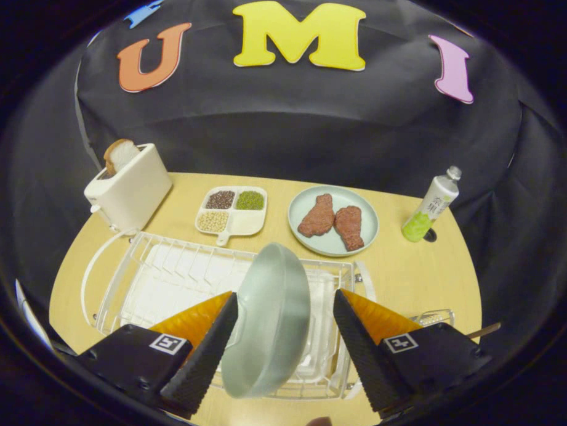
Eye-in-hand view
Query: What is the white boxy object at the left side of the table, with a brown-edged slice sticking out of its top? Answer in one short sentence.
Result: It is a toaster with a slice of bread in it.
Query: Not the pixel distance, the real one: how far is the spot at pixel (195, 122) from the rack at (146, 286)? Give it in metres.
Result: roughly 0.545 m
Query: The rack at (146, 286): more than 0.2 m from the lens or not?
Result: yes
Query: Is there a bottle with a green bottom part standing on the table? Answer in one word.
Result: Yes
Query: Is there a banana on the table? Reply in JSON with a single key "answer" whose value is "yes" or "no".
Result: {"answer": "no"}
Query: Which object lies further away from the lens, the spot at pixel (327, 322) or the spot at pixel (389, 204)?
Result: the spot at pixel (389, 204)
